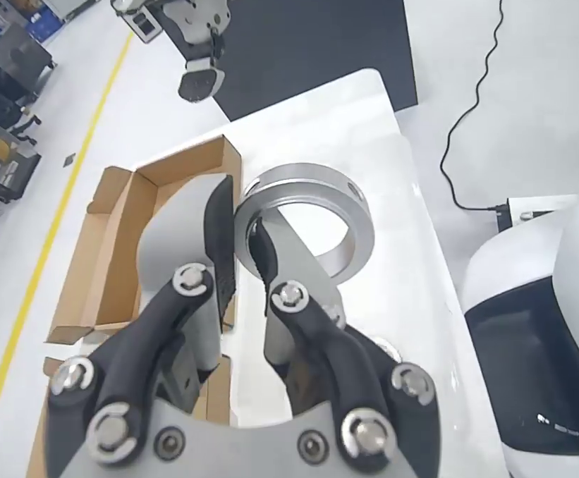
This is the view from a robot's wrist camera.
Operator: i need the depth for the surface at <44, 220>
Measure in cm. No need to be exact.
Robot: Roughly 217 centimeters
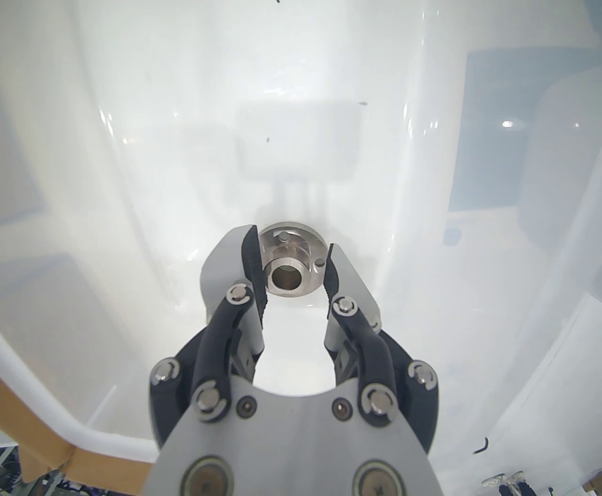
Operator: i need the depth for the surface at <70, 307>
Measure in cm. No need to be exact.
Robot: Roughly 19 centimeters
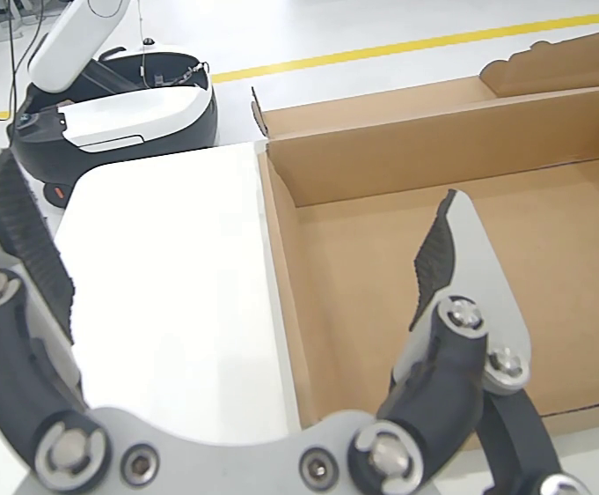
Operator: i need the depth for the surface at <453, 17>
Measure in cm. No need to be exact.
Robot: Roughly 216 centimeters
